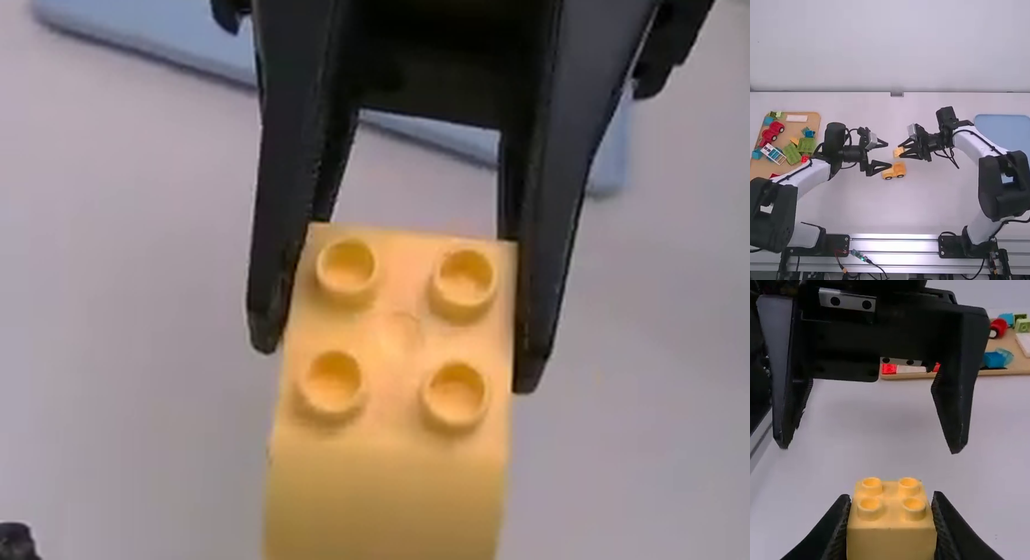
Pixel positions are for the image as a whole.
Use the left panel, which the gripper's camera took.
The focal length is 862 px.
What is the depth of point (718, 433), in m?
0.39
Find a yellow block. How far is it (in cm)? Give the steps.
Pixel: (392, 488)
Endpoints: (278, 395), (510, 415)
Size in the image = sqrt((510 - 278)^2 + (415 - 395)^2) = 233 px
Physical size: about 3.0 cm
Depth = focal length * physical size / size in the image = 862 * 3.0 / 233 = 11.1 cm
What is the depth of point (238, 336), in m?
0.36
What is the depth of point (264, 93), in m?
0.12
